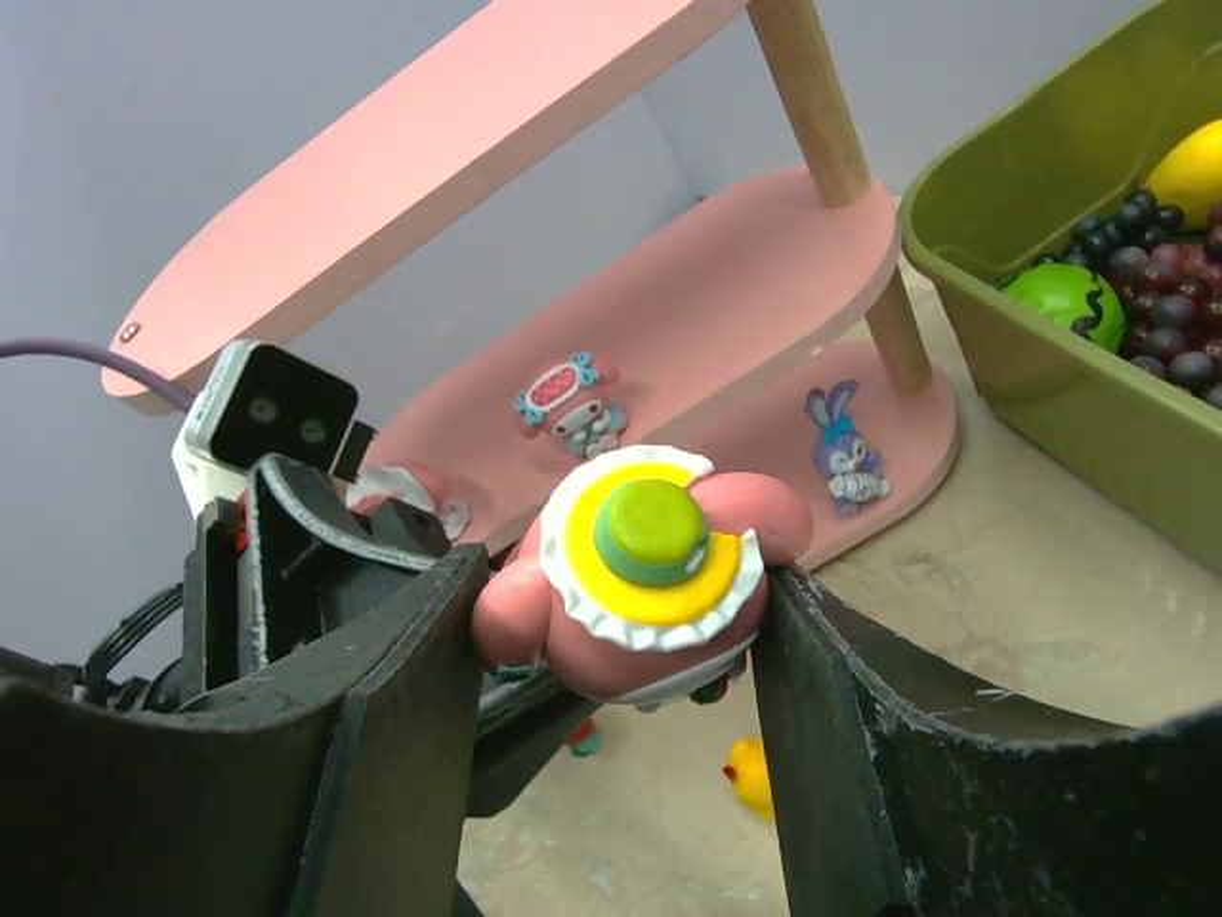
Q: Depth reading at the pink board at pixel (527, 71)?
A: Close to 312 millimetres.
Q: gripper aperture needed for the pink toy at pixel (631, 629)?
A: roughly 39 millimetres
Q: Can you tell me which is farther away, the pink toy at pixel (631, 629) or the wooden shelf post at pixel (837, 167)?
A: Looks like the wooden shelf post.
